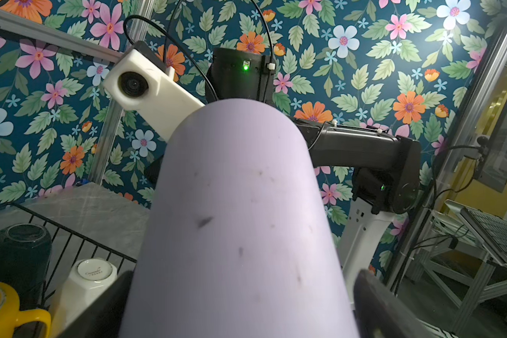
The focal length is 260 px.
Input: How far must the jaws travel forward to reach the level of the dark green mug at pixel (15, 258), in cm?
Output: Approximately 17.9 cm.
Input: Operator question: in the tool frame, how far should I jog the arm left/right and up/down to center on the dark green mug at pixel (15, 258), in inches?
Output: 12.6 in left, 8.2 in down.
